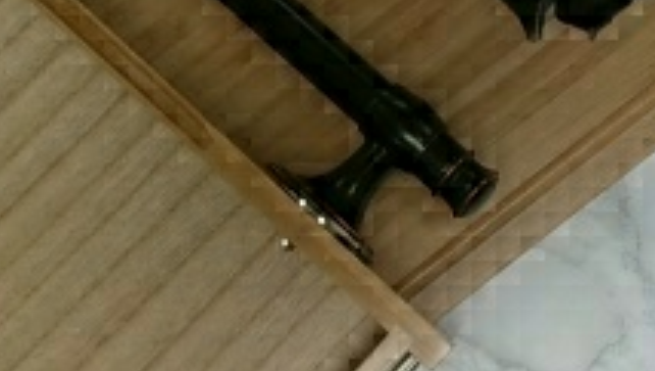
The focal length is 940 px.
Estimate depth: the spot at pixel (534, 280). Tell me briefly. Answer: It's about 16.9 in away.
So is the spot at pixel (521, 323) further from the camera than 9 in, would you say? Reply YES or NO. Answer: YES
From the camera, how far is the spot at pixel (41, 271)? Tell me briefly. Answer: Somewhere near 17.4 in.
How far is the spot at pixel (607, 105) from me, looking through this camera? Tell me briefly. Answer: Roughly 16.6 in.
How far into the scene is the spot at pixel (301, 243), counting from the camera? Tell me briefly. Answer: About 13.4 in from the camera.
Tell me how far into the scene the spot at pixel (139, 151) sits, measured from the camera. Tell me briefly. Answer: I'd estimate 17.4 in.
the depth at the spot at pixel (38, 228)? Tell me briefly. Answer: Estimated at 17.5 in.
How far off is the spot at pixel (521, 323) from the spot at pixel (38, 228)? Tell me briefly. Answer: ~8.9 in
